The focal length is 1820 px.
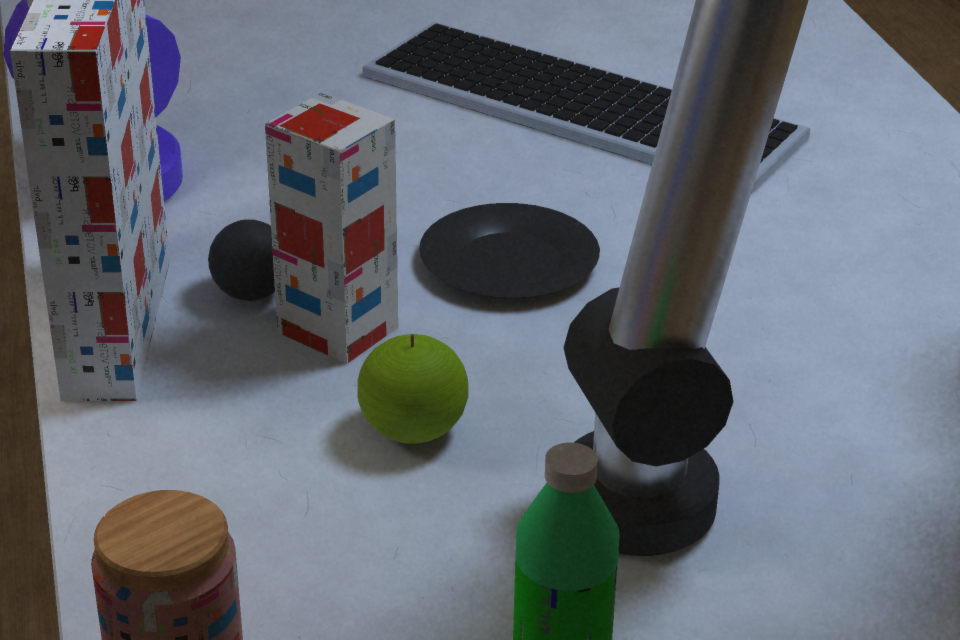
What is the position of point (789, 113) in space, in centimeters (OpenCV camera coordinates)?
(30.5, -20.4, 179.5)

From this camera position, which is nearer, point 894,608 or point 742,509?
point 894,608

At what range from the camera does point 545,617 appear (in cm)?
107.1

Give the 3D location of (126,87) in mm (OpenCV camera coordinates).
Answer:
(-260, -171, 1341)

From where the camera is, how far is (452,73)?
1822mm

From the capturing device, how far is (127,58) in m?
1.345

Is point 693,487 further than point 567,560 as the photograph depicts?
Yes

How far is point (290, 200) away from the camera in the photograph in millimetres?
1381

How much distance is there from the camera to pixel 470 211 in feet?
5.257

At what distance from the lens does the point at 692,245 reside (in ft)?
3.733

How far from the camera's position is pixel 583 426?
1366 mm

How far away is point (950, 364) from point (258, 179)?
0.643m

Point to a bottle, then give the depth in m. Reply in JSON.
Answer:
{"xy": [566, 554], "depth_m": 1.045}

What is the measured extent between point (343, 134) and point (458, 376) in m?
0.199

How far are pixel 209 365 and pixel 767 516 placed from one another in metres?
0.451

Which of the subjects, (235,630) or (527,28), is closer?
(235,630)

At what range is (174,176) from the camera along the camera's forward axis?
1.636 meters

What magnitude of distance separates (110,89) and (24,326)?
6.238ft
